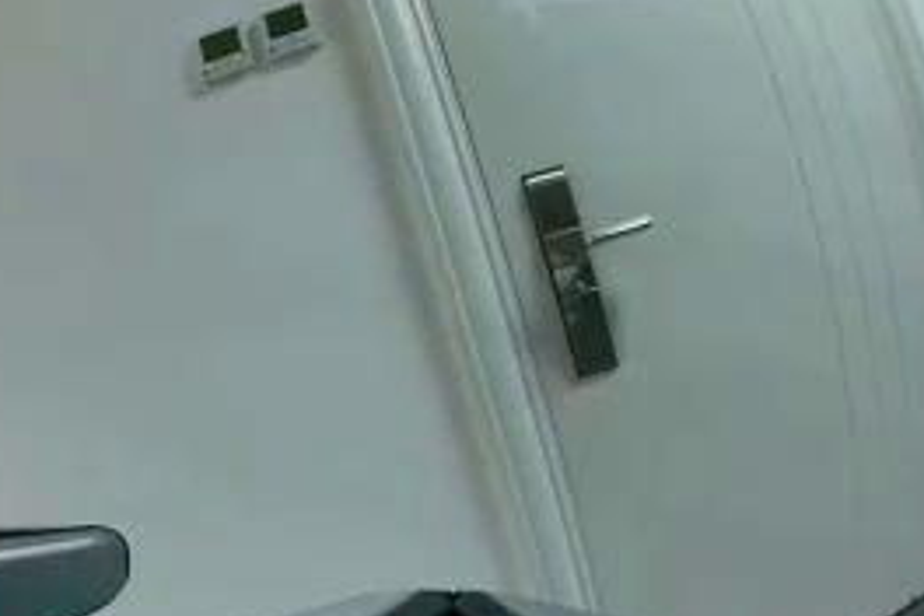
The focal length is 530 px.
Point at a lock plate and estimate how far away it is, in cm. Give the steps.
Pixel: (568, 271)
Endpoints: (541, 173), (601, 371)
Span in the image = sqrt((601 - 541)**2 + (371 - 173)**2) = 207 px
True span ~ 32.2 cm
Distance = focal length * true span / span in the image = 530 * 32.2 / 207 = 82.4 cm
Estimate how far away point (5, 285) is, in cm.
73.9
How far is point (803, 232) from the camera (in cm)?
83.0
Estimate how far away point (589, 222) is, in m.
0.806
